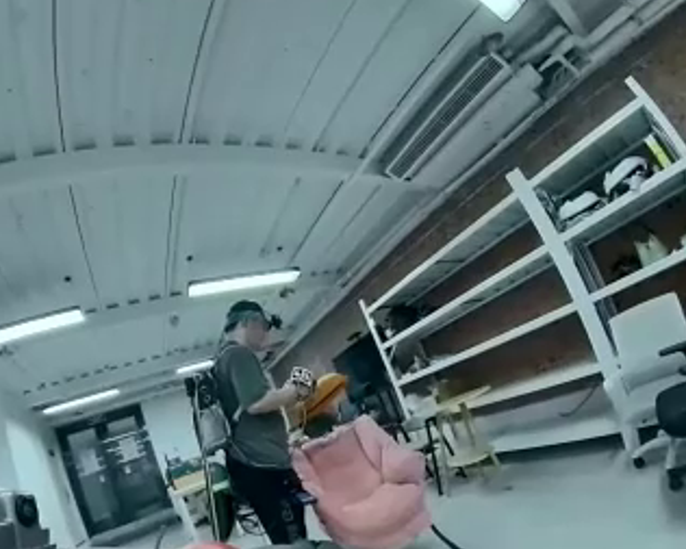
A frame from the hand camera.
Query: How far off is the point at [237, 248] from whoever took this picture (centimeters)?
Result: Roughly 348.3cm.
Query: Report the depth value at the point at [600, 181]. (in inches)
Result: Somewhere near 89.9in.
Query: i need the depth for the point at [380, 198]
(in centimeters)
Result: Roughly 373.0cm from the viewpoint.
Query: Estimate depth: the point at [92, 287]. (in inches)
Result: It's about 109.1in away.
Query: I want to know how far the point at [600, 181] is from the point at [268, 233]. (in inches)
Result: Close to 119.0in.
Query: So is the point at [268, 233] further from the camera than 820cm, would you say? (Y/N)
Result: N.
